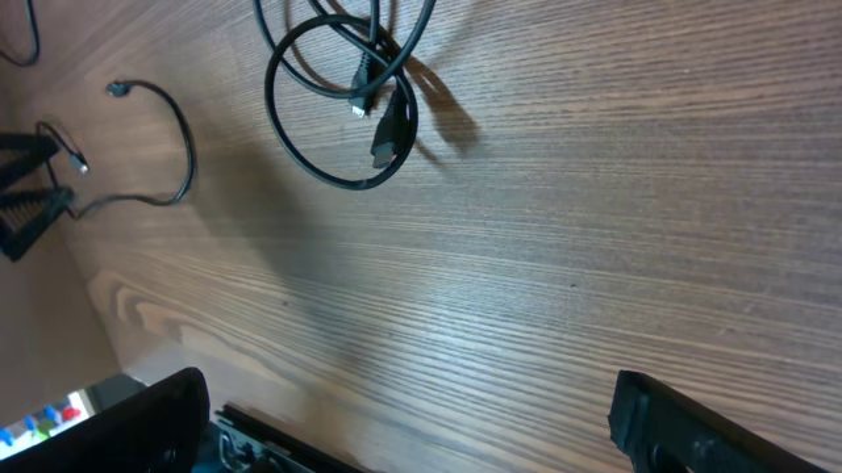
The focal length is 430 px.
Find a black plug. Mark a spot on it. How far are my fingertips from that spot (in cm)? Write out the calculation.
Where the fingertips would meet: at (415, 392), depth ≈ 9.5 cm
Black plug: at (392, 126), depth ≈ 24.1 cm
Forward = object depth − fingertip depth = 24.1 − 9.5 = 14.6 cm
Right of the fingertips ≈ -1.3 cm
Down from the fingertips ≈ -9.6 cm
Distance = √(forward² + right² + down²) = √(14.6² + (-1.3)² + (-9.6)²) = 17.5 cm
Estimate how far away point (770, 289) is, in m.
0.20
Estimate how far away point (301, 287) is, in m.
0.40
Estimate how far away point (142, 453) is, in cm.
7.3
